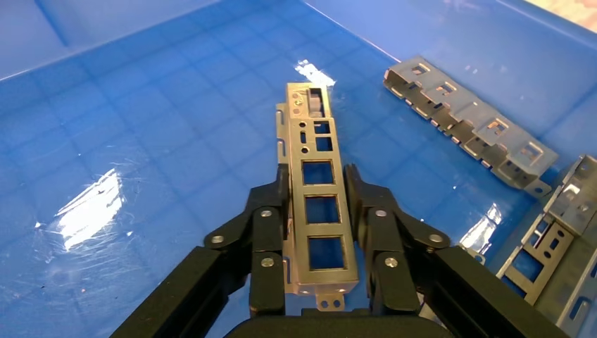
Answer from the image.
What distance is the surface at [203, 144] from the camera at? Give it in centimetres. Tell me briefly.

Relative to the camera, the surface at [203, 144] sits at a depth of 18.8 cm.

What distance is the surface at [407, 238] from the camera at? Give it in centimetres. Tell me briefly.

Relative to the camera, the surface at [407, 238] sits at a depth of 11.1 cm.

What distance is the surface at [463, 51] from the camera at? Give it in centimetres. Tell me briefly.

Relative to the camera, the surface at [463, 51] sits at a depth of 20.5 cm.

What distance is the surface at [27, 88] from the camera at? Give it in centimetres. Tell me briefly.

Relative to the camera, the surface at [27, 88] sits at a depth of 20.6 cm.

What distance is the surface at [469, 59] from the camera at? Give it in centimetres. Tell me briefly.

Relative to the camera, the surface at [469, 59] sits at a depth of 20.5 cm.

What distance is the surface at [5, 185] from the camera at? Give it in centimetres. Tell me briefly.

Relative to the camera, the surface at [5, 185] sits at a depth of 16.6 cm.

